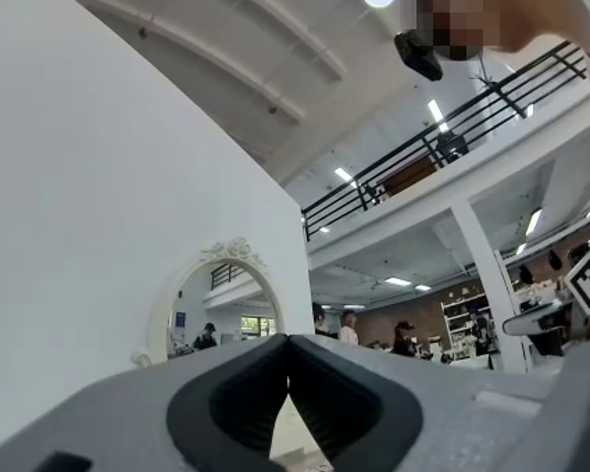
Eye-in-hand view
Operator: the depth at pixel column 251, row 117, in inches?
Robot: About 185.6 inches
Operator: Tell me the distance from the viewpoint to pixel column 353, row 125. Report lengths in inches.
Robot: About 159.8 inches
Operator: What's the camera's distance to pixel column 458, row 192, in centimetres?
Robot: About 212.8 centimetres
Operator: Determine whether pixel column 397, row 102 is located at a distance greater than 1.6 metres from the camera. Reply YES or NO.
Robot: YES
